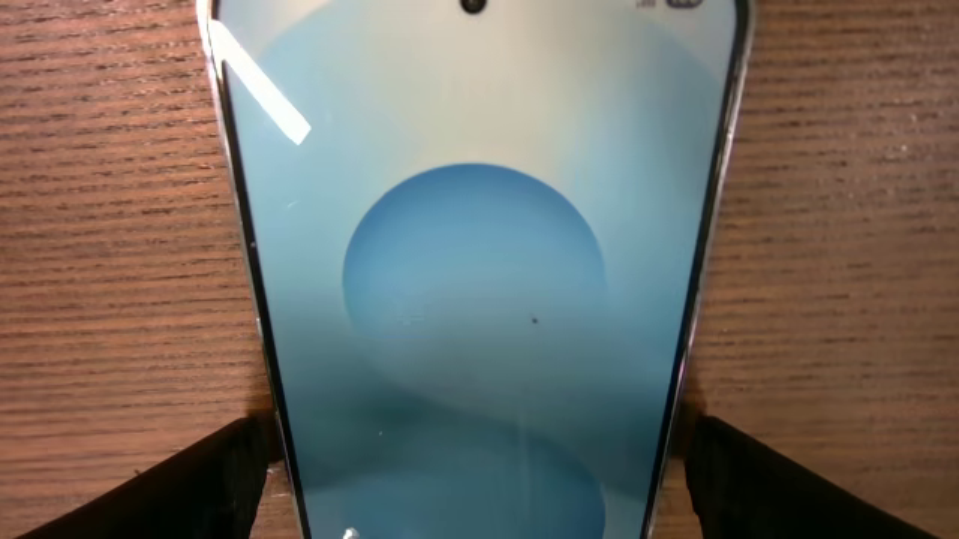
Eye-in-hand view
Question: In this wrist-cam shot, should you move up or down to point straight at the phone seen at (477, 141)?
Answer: up

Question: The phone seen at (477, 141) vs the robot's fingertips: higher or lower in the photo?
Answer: higher

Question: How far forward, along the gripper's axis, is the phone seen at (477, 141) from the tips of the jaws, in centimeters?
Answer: 0.6 cm

